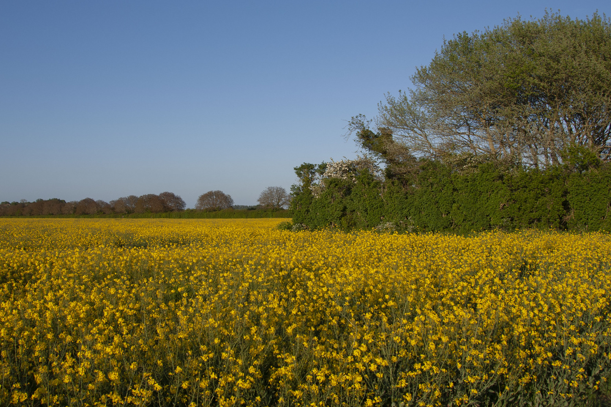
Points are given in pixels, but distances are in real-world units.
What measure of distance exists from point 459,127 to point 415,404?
61.7ft

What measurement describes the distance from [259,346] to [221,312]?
0.99 meters

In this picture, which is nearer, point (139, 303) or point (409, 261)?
point (139, 303)

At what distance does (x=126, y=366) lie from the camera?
3.00 m

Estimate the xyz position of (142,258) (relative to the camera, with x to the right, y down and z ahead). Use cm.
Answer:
(-320, 108, 754)

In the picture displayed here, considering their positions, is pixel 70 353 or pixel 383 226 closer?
pixel 70 353

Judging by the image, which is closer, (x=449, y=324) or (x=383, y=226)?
(x=449, y=324)

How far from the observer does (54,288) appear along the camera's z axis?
18.9 feet

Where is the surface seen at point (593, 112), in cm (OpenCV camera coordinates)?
(1261, -399, 1715)

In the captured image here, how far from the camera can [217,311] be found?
4.35 metres

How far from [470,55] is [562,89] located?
443cm

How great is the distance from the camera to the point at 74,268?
21.8 feet

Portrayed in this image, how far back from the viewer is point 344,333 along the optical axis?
14.2ft

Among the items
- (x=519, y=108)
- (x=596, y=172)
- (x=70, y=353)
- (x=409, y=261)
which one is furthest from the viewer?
(x=519, y=108)

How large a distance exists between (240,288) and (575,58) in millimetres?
18468

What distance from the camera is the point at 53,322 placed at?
14.0 feet

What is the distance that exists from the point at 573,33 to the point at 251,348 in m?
20.5

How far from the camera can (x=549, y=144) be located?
17440 millimetres

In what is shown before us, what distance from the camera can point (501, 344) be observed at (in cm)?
396

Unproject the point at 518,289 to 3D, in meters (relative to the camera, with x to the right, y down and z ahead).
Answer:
(2.97, 1.20, 5.53)

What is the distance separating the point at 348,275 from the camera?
18.7 feet

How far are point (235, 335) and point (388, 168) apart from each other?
13993 millimetres

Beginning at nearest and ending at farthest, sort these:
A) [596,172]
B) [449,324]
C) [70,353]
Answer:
1. [70,353]
2. [449,324]
3. [596,172]
